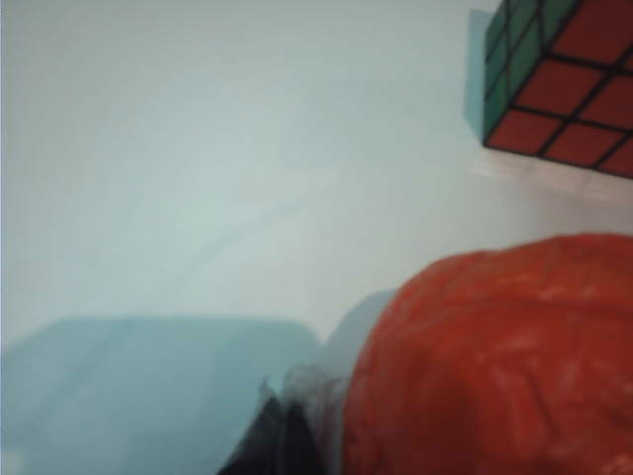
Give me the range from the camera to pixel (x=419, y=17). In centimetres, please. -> about 17.4 cm
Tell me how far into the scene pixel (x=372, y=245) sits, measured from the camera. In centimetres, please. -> about 12.8 cm
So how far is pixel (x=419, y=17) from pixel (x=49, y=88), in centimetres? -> about 13.2 cm
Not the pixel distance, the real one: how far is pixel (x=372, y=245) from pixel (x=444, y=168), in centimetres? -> about 3.8 cm
